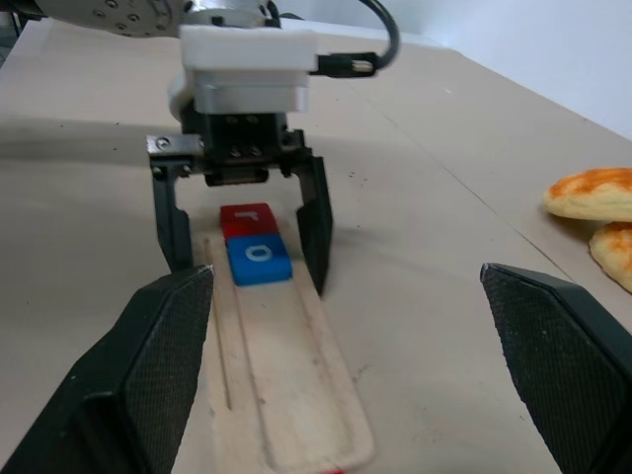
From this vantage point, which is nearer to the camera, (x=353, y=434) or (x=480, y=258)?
(x=353, y=434)

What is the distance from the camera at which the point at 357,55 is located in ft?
0.52

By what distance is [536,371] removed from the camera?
7.8cm

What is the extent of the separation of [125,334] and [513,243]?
283 mm

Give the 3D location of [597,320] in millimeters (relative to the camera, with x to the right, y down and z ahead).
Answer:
(50, 15, 67)

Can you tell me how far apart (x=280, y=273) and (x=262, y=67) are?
4.37 inches

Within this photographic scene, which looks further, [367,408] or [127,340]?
[367,408]

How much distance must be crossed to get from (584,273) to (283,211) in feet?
0.71

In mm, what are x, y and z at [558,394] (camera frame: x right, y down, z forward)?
(46, 29, 71)

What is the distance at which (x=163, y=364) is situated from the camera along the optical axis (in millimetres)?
68

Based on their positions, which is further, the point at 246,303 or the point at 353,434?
the point at 246,303

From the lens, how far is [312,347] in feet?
0.60

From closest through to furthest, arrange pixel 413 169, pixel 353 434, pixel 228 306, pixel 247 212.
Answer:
pixel 353 434 < pixel 228 306 < pixel 247 212 < pixel 413 169

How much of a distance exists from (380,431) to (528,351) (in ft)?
0.32

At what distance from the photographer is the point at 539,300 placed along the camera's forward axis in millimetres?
76

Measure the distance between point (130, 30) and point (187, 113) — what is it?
85 mm

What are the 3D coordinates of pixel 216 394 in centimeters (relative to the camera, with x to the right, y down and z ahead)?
(-3.9, 6.5, 16.0)

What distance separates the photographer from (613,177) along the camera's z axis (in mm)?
313

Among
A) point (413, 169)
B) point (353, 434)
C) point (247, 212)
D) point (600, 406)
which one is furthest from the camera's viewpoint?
point (413, 169)

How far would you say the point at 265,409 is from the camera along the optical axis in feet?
0.52

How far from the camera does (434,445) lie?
0.16 metres

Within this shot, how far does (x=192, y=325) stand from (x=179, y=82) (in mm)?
147

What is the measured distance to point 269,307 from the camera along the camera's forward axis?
198 mm
